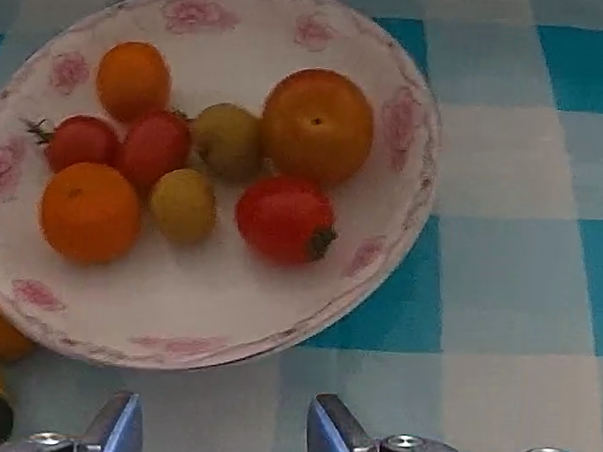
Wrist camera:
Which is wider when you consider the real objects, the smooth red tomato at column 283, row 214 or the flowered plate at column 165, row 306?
flowered plate
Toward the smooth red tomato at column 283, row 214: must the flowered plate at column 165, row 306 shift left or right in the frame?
right
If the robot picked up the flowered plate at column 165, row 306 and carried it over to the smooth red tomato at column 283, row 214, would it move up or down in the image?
up
